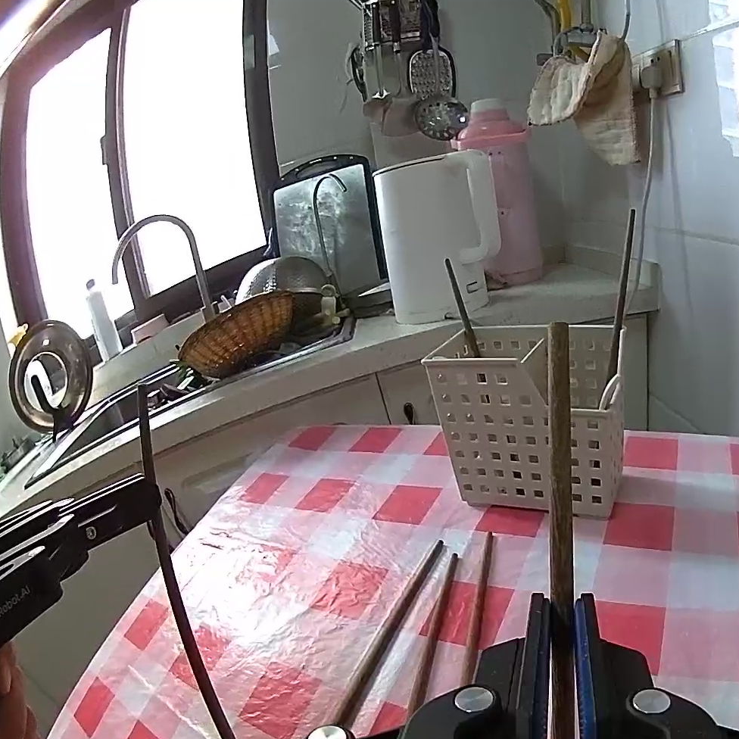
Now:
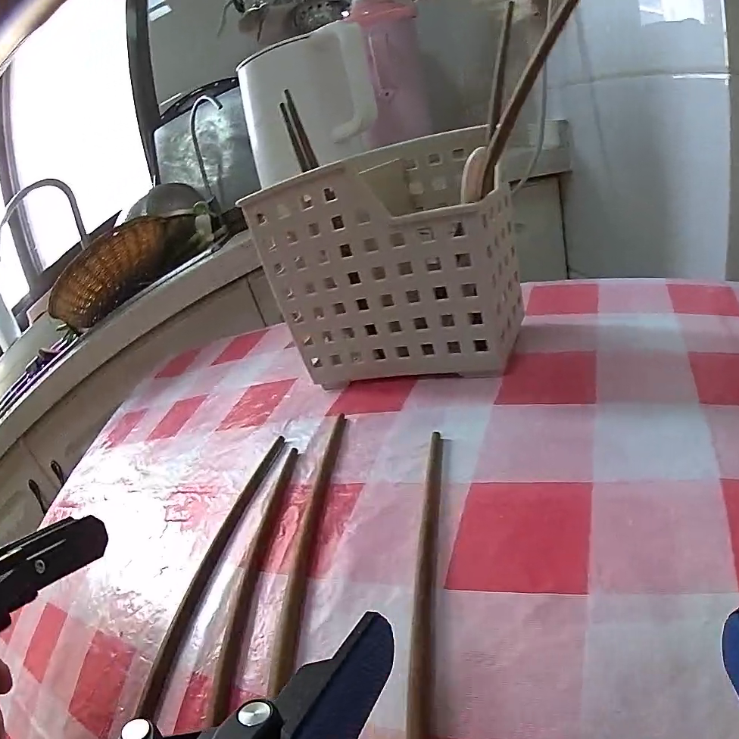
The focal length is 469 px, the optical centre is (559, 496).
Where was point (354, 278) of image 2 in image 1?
[511, 439]
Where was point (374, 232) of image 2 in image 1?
[531, 413]
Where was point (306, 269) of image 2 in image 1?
[474, 424]
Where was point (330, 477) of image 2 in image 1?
[487, 581]
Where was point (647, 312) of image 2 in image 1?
[712, 472]
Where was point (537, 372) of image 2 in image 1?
[632, 520]
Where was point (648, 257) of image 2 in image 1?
[717, 399]
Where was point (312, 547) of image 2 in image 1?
[480, 630]
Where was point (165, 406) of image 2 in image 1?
[307, 479]
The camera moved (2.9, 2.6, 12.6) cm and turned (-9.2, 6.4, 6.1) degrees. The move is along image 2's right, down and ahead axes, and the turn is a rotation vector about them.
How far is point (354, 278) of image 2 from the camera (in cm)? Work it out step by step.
In image 1: (511, 439)
Lens distortion: too large to triangulate
Depth ≈ 22.9 cm
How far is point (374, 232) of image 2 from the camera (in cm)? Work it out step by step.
In image 1: (531, 413)
Lens distortion: too large to triangulate
Depth ≈ 20.4 cm
